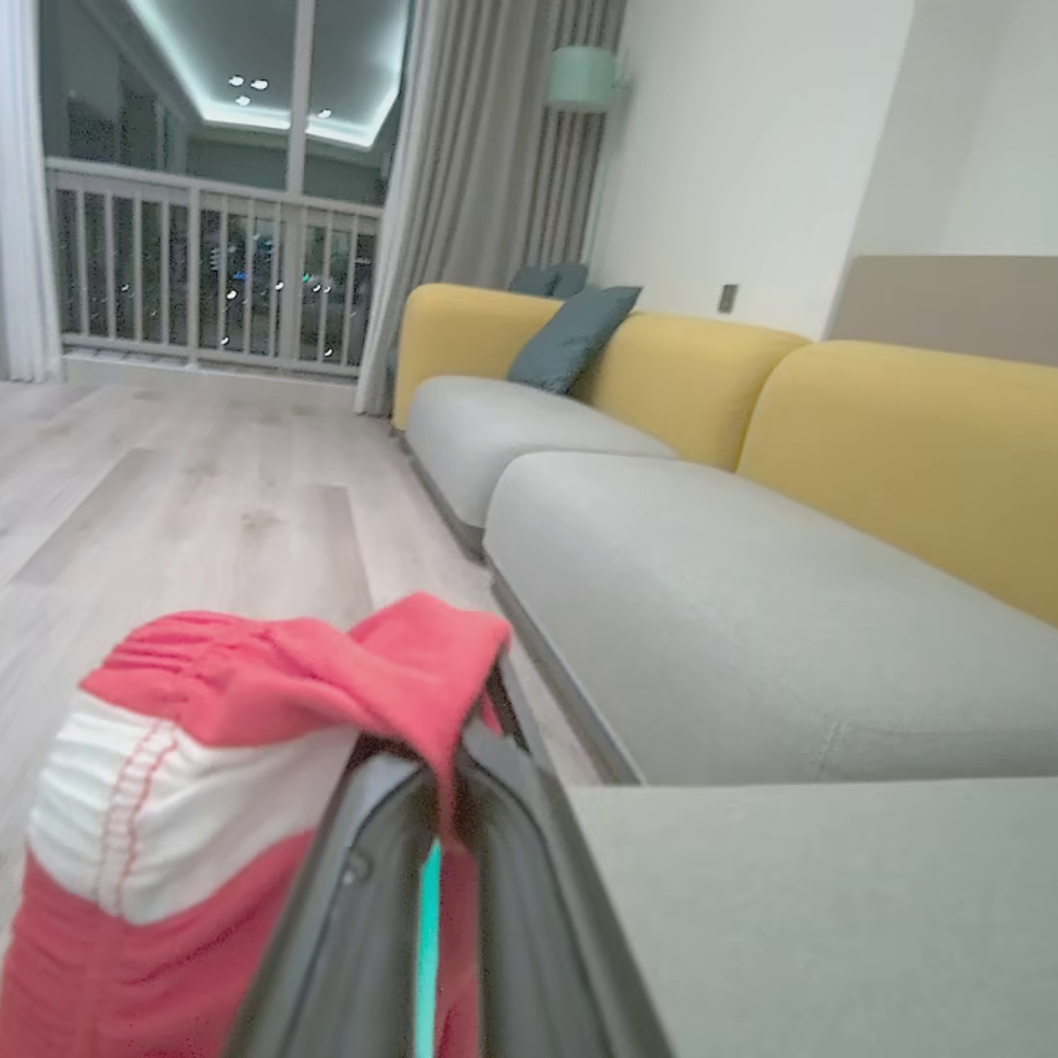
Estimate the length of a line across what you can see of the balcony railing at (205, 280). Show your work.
True size ≈ 97.0 cm
Opposite edges: (197, 362), (215, 183)
Size in pixels = sqrt((215 - 197)^2 + (362 - 183)^2) = 180 px
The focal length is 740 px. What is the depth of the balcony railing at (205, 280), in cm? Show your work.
Distance from the camera = focal length * true size / size in pixels = 740 * 97.0 / 180 = 398.8 cm
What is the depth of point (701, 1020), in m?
0.33
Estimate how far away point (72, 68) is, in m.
3.77
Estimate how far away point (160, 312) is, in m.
4.04
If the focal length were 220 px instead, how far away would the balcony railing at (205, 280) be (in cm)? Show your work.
Distance from the camera = focal length * true size / size in pixels = 220 * 97.0 / 180 = 118.6 cm
